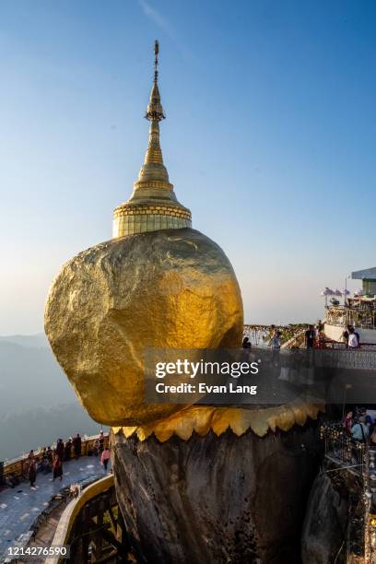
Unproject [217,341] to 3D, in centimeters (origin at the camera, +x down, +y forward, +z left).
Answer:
(125, 898, -61)

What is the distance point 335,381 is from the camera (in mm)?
11281

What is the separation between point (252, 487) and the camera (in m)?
8.90

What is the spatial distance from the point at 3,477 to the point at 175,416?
9.16 meters

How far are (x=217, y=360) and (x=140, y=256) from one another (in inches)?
109

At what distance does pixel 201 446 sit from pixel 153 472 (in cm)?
119

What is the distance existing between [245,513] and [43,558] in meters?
5.03

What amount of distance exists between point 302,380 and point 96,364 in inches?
203

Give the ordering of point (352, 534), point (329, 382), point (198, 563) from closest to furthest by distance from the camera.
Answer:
point (352, 534), point (198, 563), point (329, 382)

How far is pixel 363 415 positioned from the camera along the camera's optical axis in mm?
11461

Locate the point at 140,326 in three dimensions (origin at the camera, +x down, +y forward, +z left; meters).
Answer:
(0.89, 8.48, 0.94)

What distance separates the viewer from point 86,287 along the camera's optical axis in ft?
29.4

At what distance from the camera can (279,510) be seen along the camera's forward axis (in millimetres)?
9039

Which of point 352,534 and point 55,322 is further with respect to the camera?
point 55,322

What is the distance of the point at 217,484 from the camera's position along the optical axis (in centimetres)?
891

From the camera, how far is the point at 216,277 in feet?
29.2

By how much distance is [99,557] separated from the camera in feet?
49.6

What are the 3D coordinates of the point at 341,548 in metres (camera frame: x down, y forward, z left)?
(5.05, 8.09, -2.90)

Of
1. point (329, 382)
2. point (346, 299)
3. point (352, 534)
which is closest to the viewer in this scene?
point (352, 534)

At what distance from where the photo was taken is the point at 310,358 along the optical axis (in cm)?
1078

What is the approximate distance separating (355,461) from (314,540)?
179 centimetres

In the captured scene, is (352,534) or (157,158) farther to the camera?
(157,158)

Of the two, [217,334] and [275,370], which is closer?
[217,334]
